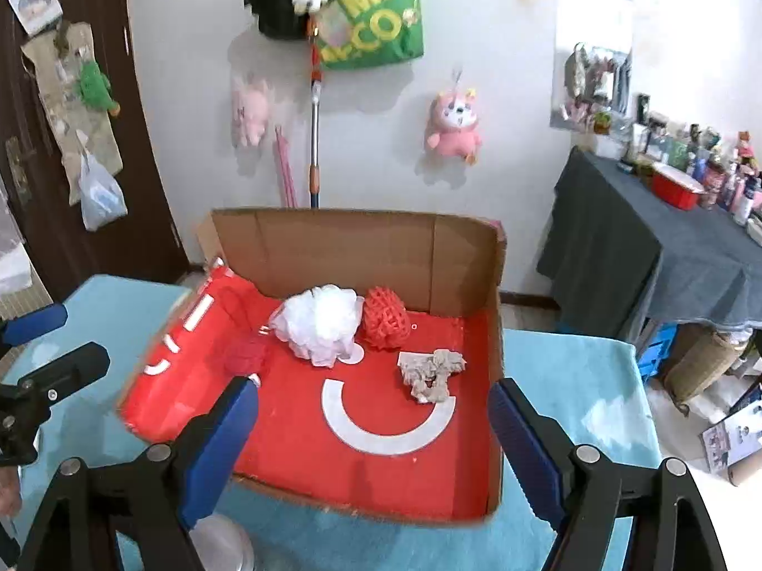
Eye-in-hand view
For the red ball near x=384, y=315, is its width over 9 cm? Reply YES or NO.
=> NO.
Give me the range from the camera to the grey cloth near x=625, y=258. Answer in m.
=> 0.625 m.
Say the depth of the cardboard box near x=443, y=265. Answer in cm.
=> 38.2 cm.
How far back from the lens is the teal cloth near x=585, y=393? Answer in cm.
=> 32.2 cm.
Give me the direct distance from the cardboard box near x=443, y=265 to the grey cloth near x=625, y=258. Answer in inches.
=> 21.9 in.
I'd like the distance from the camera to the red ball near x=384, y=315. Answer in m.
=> 0.357 m.
